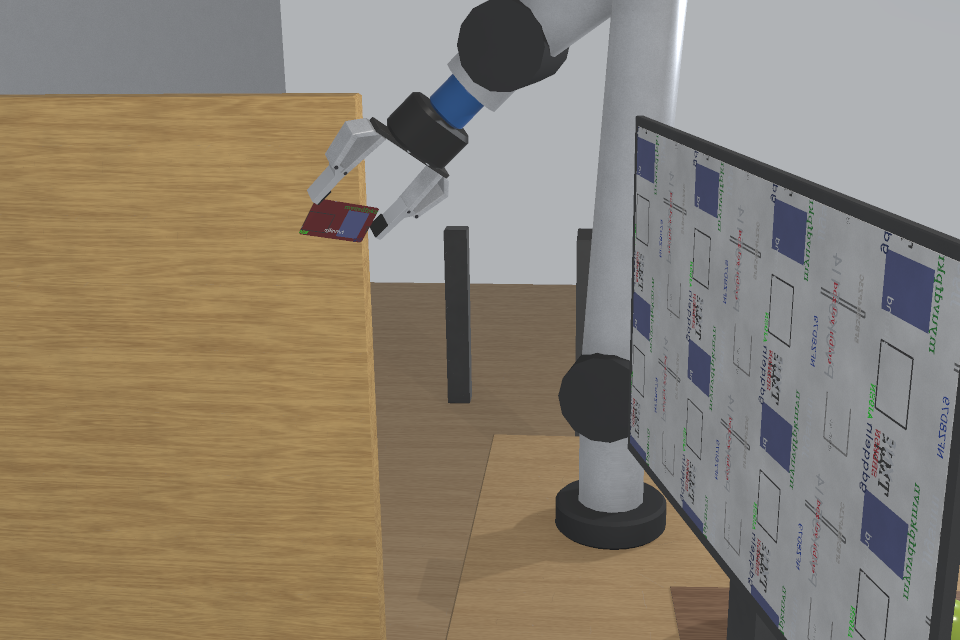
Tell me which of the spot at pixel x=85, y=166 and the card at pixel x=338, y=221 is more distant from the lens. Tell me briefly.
The spot at pixel x=85, y=166 is deeper.

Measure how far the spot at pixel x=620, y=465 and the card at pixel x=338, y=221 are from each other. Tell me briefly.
Roughly 0.43 m.

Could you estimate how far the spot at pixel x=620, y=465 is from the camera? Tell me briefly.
It's roughly 1.32 m from the lens.

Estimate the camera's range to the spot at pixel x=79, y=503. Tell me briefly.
That's 2.01 m.

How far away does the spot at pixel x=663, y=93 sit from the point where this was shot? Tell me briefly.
Looks like 1.19 m.

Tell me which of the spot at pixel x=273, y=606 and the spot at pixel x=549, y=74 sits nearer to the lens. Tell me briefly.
The spot at pixel x=549, y=74 is the nearer one.

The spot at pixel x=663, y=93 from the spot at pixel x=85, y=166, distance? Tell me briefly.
Just about 1.02 m.

